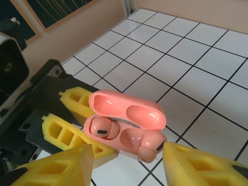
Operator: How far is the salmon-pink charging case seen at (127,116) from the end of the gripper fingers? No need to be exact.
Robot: I estimate 1 inch.
